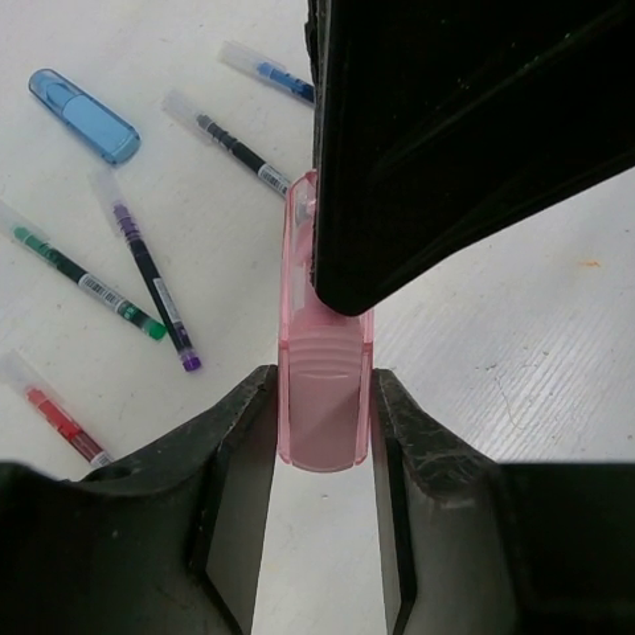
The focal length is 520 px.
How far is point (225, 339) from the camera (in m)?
0.305
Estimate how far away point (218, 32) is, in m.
0.351
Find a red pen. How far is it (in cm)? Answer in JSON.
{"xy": [16, 373], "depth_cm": 30.0}
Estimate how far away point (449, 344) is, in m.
0.304
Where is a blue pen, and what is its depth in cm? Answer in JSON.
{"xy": [242, 58], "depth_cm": 34.0}
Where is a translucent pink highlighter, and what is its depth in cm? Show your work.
Location: (324, 344)
Endpoints: (281, 321), (372, 322)
Apparent size = √((372 - 281)² + (322 - 321)²) = 91 px
Real size ≈ 2.4 cm
Depth = focal length × real size / apparent size = 520 × 2.4 / 91 = 13.7 cm
